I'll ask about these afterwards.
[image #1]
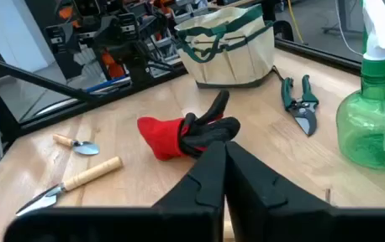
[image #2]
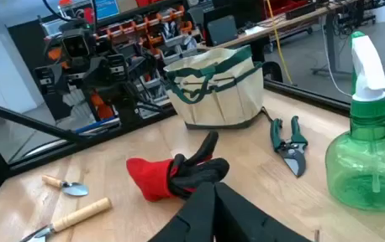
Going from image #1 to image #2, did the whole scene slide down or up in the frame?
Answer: Down
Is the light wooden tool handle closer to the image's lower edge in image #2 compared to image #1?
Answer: Yes
